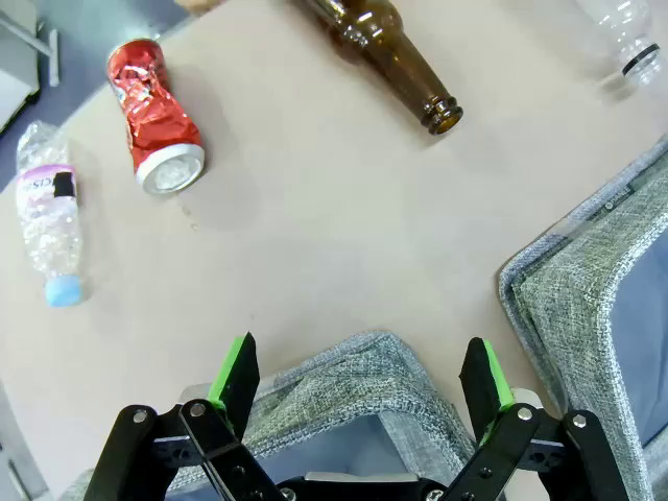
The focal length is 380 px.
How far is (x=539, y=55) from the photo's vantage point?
25.1 cm

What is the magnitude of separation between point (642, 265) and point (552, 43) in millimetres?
201

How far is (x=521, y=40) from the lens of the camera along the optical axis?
0.833ft

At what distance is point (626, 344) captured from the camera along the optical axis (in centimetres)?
20.9

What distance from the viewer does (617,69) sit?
24.5 centimetres

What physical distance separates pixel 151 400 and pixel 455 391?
0.226 m

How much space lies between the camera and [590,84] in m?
0.244

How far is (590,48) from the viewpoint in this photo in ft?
0.813

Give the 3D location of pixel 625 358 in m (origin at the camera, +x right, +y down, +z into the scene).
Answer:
(0.218, 0.073, 0.207)

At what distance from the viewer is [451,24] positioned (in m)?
0.262

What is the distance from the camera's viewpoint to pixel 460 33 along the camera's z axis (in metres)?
0.260

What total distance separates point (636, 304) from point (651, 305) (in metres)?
0.019

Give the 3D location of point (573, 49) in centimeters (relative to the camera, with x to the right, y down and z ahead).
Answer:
(22.0, -18.6, 24.8)

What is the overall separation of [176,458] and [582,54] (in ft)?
1.299

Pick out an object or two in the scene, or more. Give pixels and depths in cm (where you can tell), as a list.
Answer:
- dented red can (157,120): 25.0 cm
- crushed plastic bottle (50,213)
